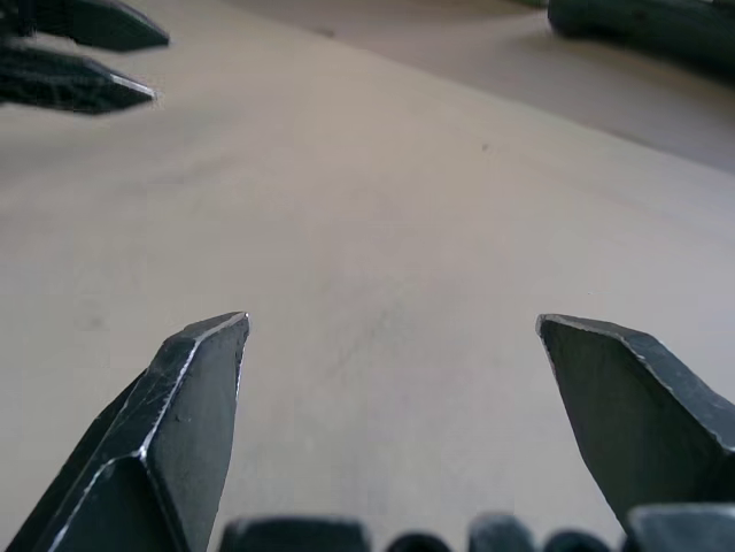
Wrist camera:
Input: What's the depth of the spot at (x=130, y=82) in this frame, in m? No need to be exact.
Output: 0.20 m or so.
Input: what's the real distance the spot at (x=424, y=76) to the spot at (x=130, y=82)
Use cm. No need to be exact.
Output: That's roughly 18 cm.
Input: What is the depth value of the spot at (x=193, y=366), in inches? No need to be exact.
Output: 3 in, roughly.
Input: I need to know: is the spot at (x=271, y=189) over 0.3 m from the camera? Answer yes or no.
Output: no
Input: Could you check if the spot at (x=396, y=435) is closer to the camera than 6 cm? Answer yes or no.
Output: no
